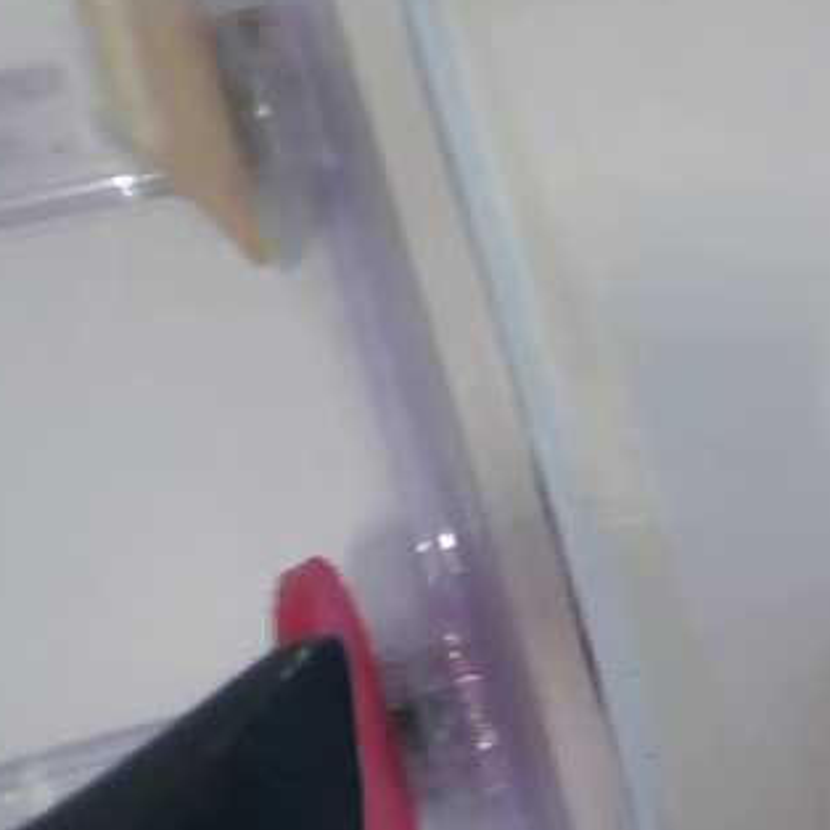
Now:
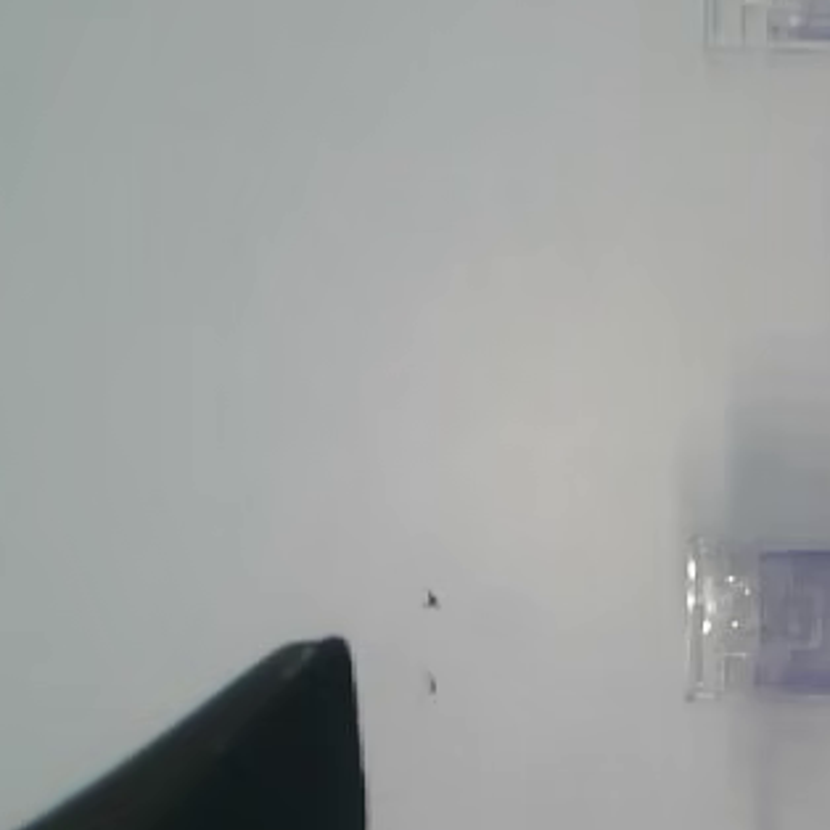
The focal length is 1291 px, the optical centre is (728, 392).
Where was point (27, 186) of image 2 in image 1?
out of view
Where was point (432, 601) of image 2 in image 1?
out of view
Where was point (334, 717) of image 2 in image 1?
on the gripper
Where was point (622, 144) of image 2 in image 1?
out of view
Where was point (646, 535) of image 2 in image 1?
out of view
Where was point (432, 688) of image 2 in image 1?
out of view
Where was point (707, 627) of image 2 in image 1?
out of view
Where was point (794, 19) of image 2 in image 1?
out of view
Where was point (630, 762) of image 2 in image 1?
out of view
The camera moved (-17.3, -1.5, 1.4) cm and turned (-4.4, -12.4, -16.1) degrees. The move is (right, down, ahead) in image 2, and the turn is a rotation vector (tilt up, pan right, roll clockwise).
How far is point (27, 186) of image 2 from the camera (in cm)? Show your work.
In image 1: out of view, so can't triangulate
Estimated depth ≈ 30.7 cm
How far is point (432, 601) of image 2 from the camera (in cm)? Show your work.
In image 1: out of view, so can't triangulate
Estimated depth ≈ 30.6 cm
